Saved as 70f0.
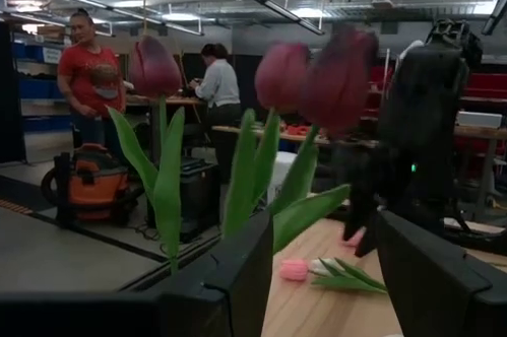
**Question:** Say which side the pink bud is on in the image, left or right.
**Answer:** left

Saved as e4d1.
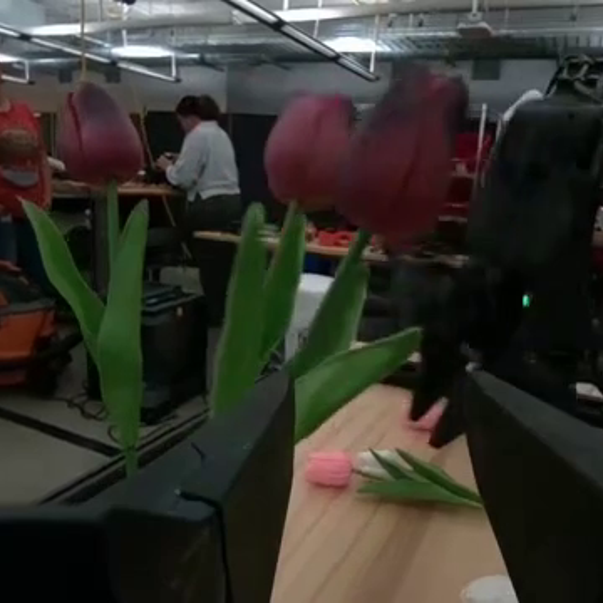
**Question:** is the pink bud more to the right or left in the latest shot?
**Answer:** left

